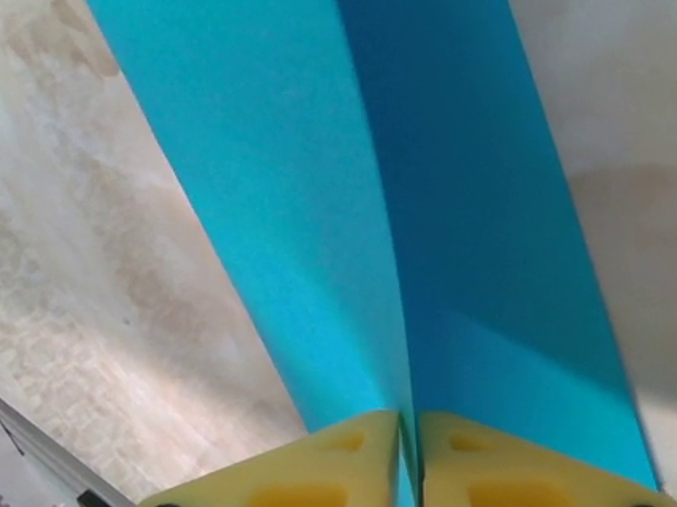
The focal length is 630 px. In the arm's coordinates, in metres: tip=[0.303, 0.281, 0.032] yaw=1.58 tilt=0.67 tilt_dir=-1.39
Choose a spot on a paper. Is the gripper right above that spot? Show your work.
Paper: at (374, 132)
Where the gripper would land: (459, 384)
Error right in the picture ≈ -0.020 m
Error up in the picture ≈ 0.038 m
Picture right, in the arm's axes = (cos(yaw), sin(yaw)) = (cos(1.58), sin(1.58)) = (-0.009, 1.000)
Picture up, in the arm's axes = (-sin(yaw), cos(yaw)) = (-1.000, -0.009)
Move = error right × picture right + error up × picture up = -0.020 × (-0.009, 1.000) + 0.038 × (-1.000, -0.009) = (-0.038, -0.020) m
Target = tip + move = (0.303, 0.281) + (-0.038, -0.020) = (0.265, 0.261) m
Distance to move = √((-0.038)² + (-0.020)²) = 0.043 m
Lined up (within 0.02 m)? 0.043 ≥ 0.02, so no
